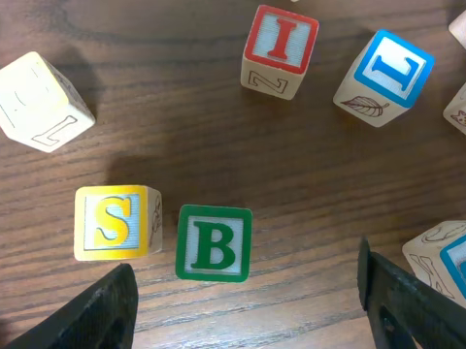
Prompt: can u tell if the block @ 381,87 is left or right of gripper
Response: right

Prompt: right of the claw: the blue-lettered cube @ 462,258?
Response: Yes.

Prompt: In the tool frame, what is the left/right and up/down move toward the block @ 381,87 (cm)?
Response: right by 6.3, up by 4.7

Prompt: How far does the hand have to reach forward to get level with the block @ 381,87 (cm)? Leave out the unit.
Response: 7.3

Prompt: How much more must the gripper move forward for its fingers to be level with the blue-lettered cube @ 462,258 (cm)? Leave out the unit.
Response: 3.3

